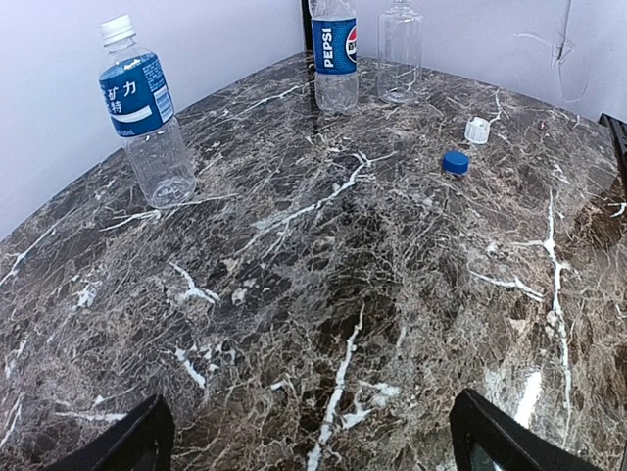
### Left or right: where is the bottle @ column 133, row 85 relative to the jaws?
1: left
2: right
1

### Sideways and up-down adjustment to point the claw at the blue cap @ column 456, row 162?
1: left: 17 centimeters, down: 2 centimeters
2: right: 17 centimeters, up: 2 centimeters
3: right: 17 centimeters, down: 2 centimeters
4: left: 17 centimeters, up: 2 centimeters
2

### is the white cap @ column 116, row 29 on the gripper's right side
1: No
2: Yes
1

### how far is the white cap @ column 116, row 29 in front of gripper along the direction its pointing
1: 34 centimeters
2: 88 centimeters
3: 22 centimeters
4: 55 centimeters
3

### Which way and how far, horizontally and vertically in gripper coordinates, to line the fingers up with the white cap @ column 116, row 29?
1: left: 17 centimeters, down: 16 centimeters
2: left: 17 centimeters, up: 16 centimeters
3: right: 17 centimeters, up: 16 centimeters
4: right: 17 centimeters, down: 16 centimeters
2

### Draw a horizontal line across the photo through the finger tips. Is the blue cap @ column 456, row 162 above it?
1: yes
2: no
1

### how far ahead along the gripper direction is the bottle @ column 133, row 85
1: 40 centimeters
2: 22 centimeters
2

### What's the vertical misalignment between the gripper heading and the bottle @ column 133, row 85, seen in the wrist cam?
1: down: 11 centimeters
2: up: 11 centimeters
2

